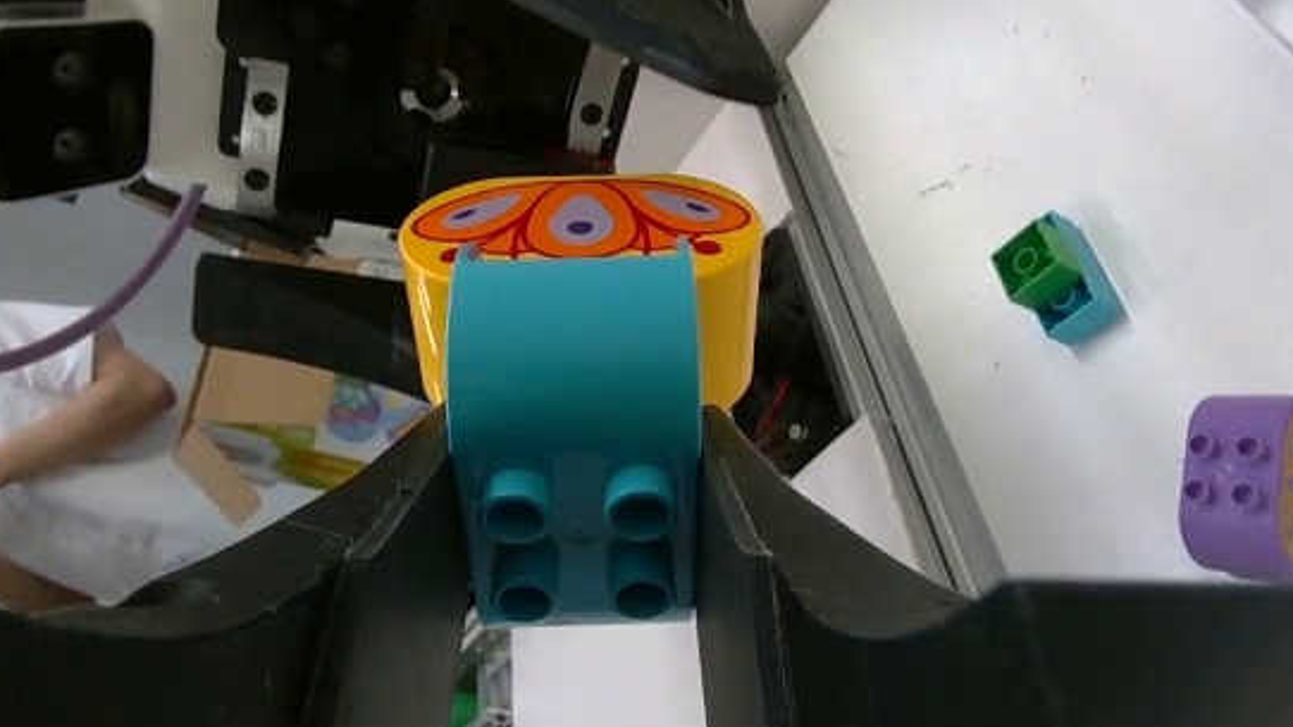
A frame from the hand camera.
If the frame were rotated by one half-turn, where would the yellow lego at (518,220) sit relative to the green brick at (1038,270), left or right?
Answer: right
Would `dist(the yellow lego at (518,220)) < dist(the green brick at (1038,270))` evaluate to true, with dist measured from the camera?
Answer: yes
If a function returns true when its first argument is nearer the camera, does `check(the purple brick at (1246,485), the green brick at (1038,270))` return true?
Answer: yes
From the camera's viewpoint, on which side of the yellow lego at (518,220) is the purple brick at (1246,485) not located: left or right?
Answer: left
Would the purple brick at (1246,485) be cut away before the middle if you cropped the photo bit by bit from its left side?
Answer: no
